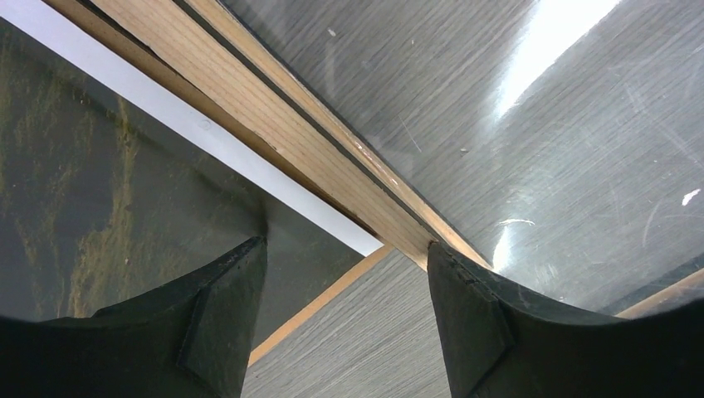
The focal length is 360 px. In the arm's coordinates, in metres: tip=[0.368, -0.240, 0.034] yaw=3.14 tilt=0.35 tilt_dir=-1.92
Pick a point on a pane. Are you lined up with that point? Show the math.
Pane: pixel (524, 103)
Where the gripper would land: (343, 229)
Error right in the image: about 0.072 m
Error up in the image: about 0.053 m
Image right, in the arm's axes = (cos(yaw), sin(yaw)) = (cos(3.14), sin(3.14)) = (-1.000, 0.002)
Image up, in the arm's axes = (-sin(yaw), cos(yaw)) = (-0.002, -1.000)
Move = error right * image right + error up * image up = 0.072 * (-1.000, 0.002) + 0.053 * (-0.002, -1.000) = (-0.072, -0.053) m
New position = tip + move = (0.368, -0.240) + (-0.072, -0.053) = (0.296, -0.293) m
Distance to move = sqrt((-0.072)^2 + (-0.053)^2) = 0.089 m
Lined up (within 0.02 m)? 0.089 >= 0.02, so no
